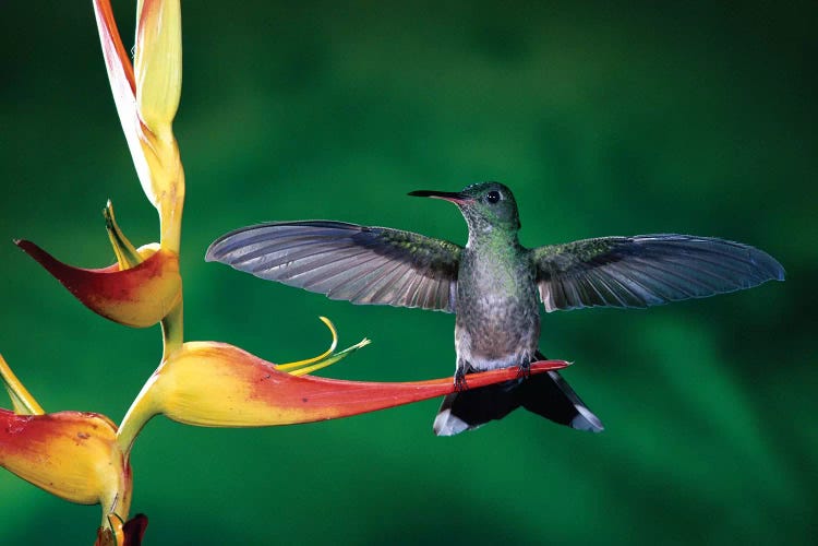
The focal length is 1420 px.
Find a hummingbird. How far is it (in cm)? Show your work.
Position in the image: (493, 286)
Edge pixels: (209, 260), (781, 277)
Size in pixels = √((781 − 209)² + (277 − 260)²) = 572 px
True size ≈ 16.2 cm
Depth = focal length × true size ÷ size in pixels = 1420 × 16.2 ÷ 572 = 40.2 cm
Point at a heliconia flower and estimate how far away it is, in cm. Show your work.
Position in the image: (274, 388)
Edge pixels: (136, 398), (565, 365)
Size in pixels = √((565 − 136)² + (398 − 365)²) = 430 px
True size ≈ 9.7 cm
Depth = focal length × true size ÷ size in pixels = 1420 × 9.7 ÷ 430 = 32.0 cm
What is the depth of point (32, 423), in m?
0.313
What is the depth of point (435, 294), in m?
0.417
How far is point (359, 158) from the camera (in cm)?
51.2
